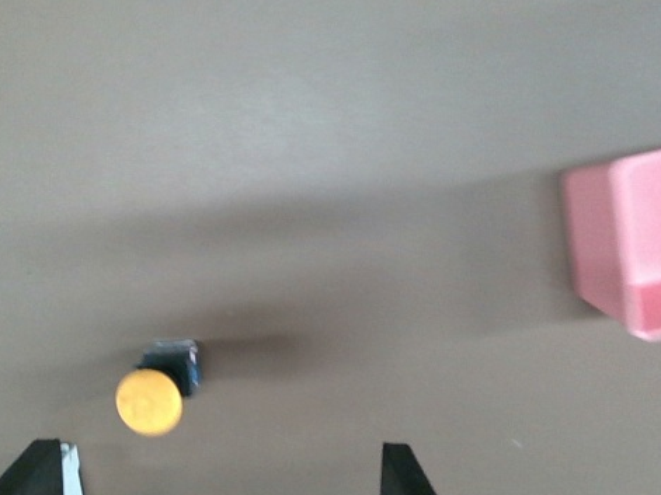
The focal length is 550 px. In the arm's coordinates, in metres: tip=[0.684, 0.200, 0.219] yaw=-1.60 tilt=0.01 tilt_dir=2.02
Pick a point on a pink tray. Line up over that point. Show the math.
Pink tray: pixel (639, 208)
Where the gripper would land: (249, 304)
Offset right in the image ~ 0.277 m
Offset up in the image ~ 0.065 m
Image right, in the arm's axes = (cos(yaw), sin(yaw)) = (cos(-1.60), sin(-1.60)) = (-0.029, -1.000)
Image up, in the arm's axes = (-sin(yaw), cos(yaw)) = (1.000, -0.029)
Move = offset right * image right + offset up * image up = 0.277 * (-0.029, -1.000) + 0.065 * (1.000, -0.029) = (0.057, -0.279) m
Target = tip + move = (0.684, 0.200) + (0.057, -0.279) = (0.741, -0.079) m
Distance to move = sqrt(0.057**2 + (-0.279)**2) = 0.285 m
Lined up before the move (within 0.02 m)? 0.285 >= 0.02, so no
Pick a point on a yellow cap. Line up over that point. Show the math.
Yellow cap: pixel (149, 398)
Where the gripper would land: (249, 304)
Offset right in the image ~ -0.057 m
Offset up in the image ~ -0.039 m
Image right, in the arm's axes = (cos(yaw), sin(yaw)) = (cos(-1.60), sin(-1.60)) = (-0.029, -1.000)
Image up, in the arm's axes = (-sin(yaw), cos(yaw)) = (1.000, -0.029)
Move = offset right * image right + offset up * image up = -0.057 * (-0.029, -1.000) + (-0.039) * (1.000, -0.029) = (-0.037, 0.058) m
Target = tip + move = (0.684, 0.200) + (-0.037, 0.058) = (0.647, 0.258) m
Distance to move = sqrt((-0.037)**2 + 0.058**2) = 0.069 m
Lined up before the move (within 0.02 m)? 0.069 >= 0.02, so no
